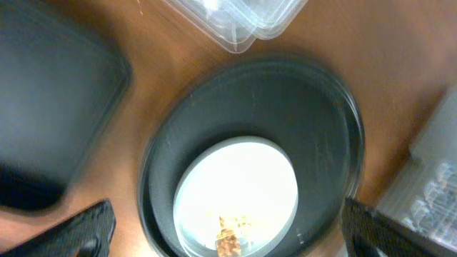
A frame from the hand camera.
the round black tray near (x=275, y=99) side relative to gripper (left/right):
right
forward reach from the fingertips to the round black tray:
0.244 m
